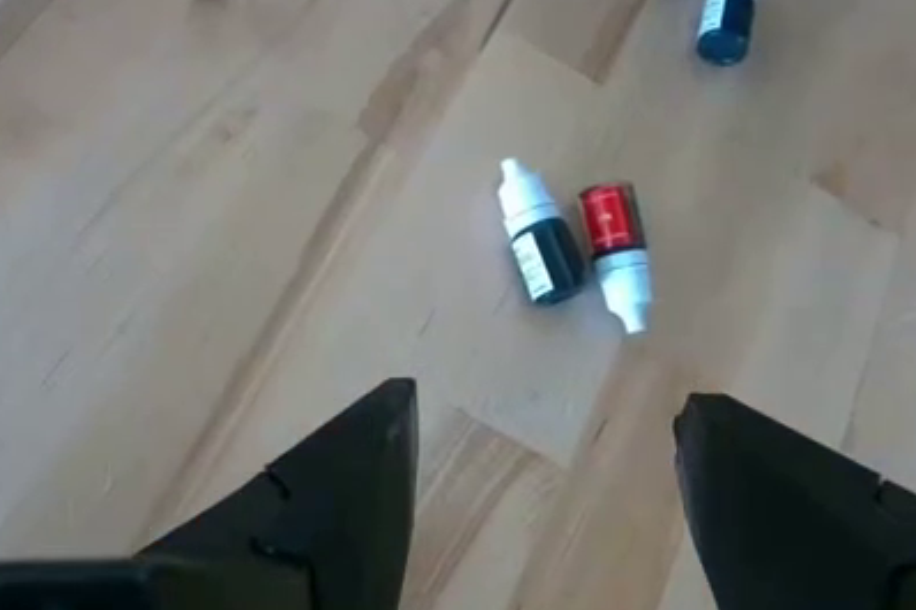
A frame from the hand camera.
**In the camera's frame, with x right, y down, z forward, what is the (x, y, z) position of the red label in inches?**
(1.7, -1.1, 10.0)

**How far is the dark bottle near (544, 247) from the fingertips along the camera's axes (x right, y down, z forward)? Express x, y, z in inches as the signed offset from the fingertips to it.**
(0.3, -1.3, 5.4)

